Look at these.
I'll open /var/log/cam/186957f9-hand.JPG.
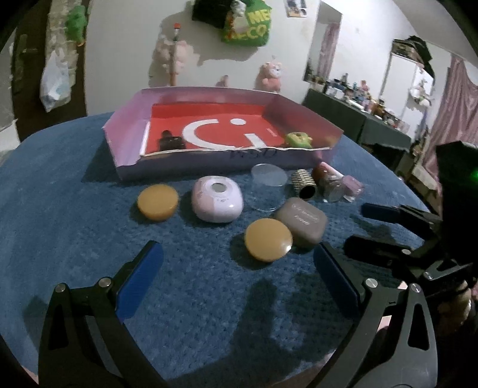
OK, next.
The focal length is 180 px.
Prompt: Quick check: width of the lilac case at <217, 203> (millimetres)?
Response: About 46 mm.

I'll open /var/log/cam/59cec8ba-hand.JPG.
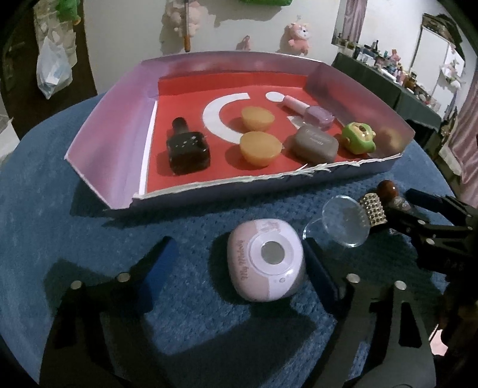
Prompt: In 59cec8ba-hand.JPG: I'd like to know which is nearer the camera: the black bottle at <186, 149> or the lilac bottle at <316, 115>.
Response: The black bottle is nearer the lens.

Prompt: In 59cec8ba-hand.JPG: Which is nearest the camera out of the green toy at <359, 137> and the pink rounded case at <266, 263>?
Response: That's the pink rounded case.

